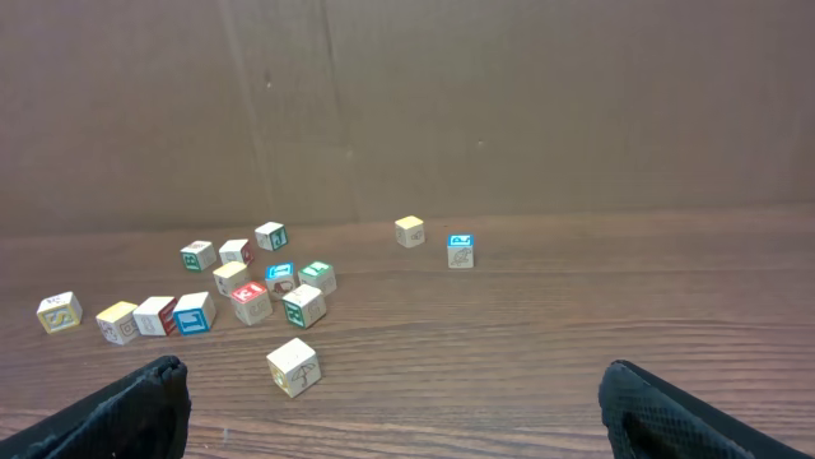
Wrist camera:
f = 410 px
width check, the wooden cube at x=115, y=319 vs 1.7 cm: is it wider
yes

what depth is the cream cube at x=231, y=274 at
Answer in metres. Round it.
0.48

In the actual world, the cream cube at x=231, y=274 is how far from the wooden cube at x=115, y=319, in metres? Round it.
0.12

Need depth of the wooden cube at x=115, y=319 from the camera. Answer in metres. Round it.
0.42

